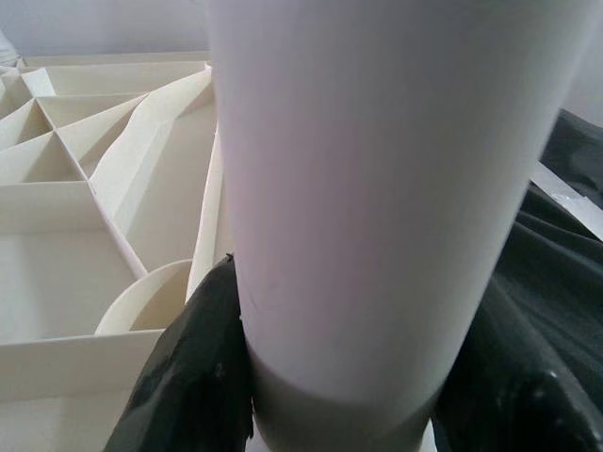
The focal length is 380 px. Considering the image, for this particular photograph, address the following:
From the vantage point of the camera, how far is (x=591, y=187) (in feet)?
1.139

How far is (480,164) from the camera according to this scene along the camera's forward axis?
0.048 meters

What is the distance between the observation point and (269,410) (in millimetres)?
65

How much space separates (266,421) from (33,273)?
7.66 inches

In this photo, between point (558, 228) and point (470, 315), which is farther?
point (558, 228)

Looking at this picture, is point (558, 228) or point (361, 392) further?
point (558, 228)

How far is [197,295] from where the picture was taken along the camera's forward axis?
0.067 m

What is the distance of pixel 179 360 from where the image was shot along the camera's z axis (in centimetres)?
5.6

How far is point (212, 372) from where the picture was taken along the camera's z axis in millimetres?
55

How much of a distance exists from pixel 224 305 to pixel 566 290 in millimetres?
244

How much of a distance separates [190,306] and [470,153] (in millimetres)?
50

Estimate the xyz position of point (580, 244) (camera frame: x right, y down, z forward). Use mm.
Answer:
(199, 16, 264)

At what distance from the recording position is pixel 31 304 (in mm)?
188

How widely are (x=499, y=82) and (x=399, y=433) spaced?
54mm

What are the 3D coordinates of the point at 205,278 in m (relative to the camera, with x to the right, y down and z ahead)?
(-0.018, 0.011, 0.072)

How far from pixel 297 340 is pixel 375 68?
0.122 feet

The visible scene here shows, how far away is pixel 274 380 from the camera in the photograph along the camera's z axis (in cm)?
6.1

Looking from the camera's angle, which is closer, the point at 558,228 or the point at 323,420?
the point at 323,420

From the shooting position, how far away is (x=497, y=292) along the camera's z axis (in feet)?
0.204

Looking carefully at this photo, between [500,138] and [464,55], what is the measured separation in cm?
1.2

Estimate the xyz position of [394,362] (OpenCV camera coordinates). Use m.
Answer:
(0.013, 0.020, 0.053)
